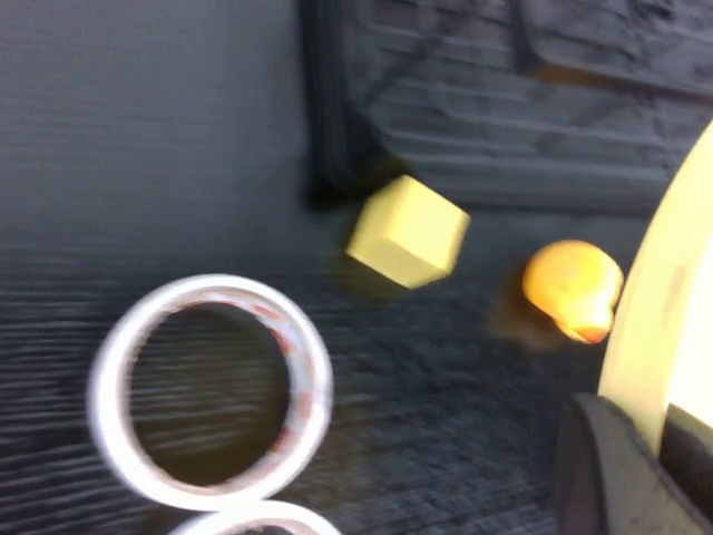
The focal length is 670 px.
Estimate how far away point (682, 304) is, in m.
0.102
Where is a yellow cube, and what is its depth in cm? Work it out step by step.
Location: (407, 231)
Endpoints: (385, 276), (435, 192)
Span in pixels = √((435 - 385)² + (276 - 192)²) = 98 px
True span ≈ 5.3 cm
Distance = focal length × true span / span in pixels = 670 × 5.3 / 98 = 36.2 cm
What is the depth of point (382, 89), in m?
0.386
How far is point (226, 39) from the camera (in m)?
0.363
